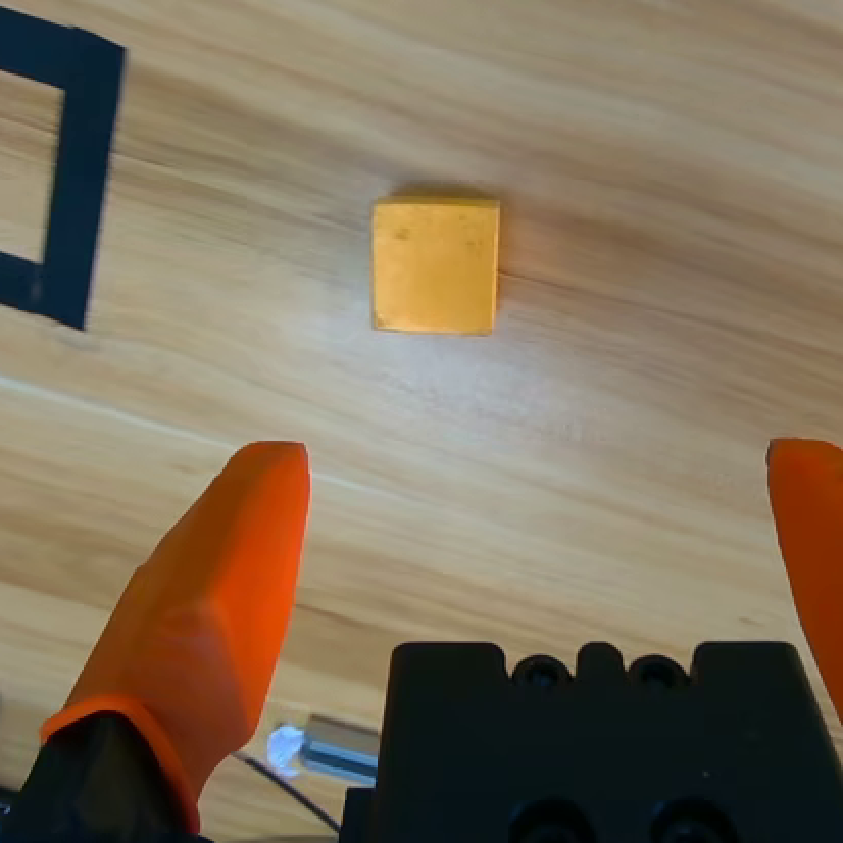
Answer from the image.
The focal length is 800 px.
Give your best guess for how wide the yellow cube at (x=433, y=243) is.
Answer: 3.8 cm, roughly.
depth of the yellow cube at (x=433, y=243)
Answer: About 24.6 cm.
